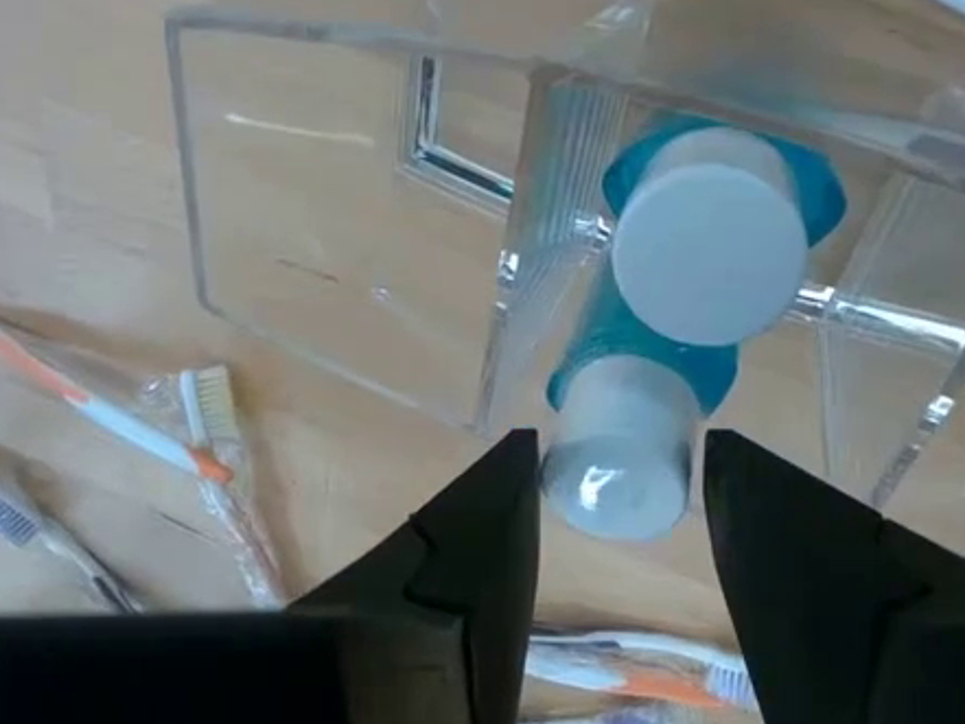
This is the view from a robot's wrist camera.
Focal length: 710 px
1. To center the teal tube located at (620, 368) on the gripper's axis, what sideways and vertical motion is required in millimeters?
left: 2 and up: 16
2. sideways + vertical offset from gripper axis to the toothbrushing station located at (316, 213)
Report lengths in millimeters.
left: 84 and up: 18
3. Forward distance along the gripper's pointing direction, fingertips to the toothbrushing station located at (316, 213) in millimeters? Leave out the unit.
113
